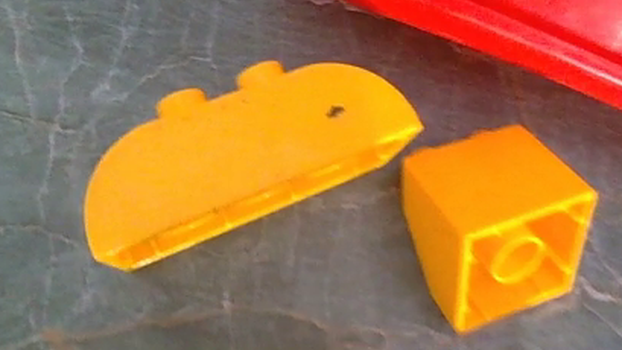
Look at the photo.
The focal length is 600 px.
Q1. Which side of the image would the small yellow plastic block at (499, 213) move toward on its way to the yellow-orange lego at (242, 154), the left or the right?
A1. left

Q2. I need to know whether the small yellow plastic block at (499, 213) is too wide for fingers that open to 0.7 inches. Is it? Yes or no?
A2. yes

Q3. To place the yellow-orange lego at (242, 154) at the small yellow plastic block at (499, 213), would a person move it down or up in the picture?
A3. down

